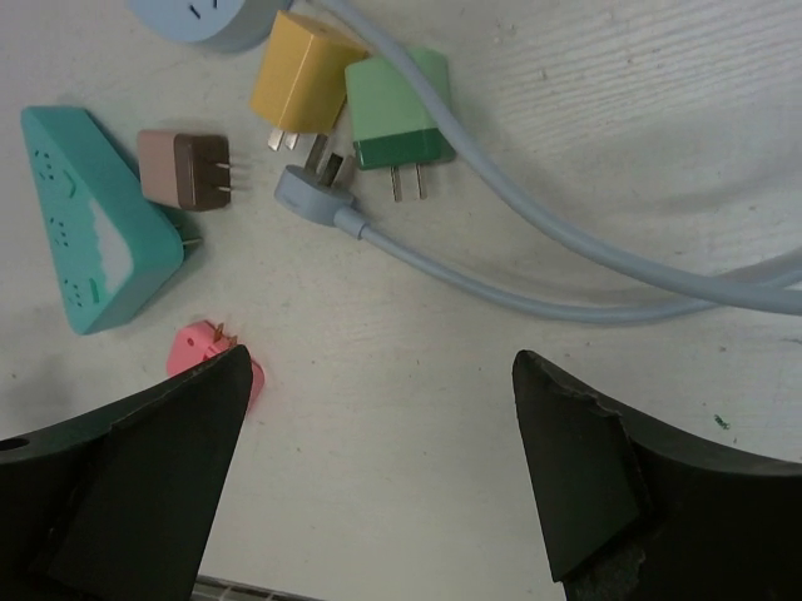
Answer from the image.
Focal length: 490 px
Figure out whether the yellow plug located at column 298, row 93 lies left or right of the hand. left
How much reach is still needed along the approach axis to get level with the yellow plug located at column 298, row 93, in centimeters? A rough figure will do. around 12 cm
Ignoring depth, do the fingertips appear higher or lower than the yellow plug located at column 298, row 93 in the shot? lower
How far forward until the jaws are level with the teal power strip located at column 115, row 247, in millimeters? around 115 mm
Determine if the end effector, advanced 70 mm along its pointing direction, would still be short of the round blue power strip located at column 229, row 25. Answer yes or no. yes
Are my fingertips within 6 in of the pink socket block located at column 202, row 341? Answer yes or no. no
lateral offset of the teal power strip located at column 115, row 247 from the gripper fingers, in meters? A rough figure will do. 0.15 m to the left
